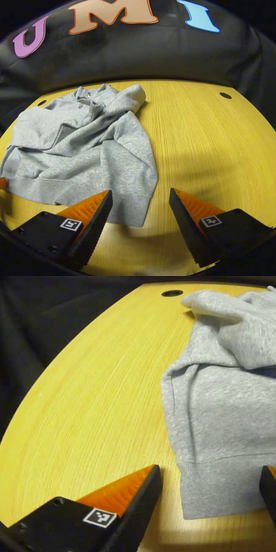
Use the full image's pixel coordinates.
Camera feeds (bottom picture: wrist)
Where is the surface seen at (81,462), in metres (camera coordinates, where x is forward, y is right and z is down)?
(0.190, -0.061, 0.055)

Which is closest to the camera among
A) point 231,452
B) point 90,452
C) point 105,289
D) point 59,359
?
point 231,452

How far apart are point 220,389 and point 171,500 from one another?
0.127 metres

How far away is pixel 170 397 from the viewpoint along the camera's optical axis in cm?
19.2

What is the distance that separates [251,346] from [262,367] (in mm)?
34

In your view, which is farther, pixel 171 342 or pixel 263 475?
pixel 171 342

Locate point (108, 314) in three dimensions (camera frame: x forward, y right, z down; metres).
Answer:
(0.390, -0.088, -0.247)

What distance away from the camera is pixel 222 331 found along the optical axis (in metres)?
0.194

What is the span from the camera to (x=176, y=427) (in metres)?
0.172

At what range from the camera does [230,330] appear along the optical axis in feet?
0.584

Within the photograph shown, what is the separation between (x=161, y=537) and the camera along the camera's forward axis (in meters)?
0.130

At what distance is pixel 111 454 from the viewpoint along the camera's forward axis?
0.186 metres

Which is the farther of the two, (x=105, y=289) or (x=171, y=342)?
(x=105, y=289)

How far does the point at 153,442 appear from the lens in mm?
179

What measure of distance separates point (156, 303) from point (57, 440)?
362 millimetres

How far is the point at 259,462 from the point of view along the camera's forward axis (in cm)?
13.1

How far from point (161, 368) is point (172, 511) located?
18.0 centimetres
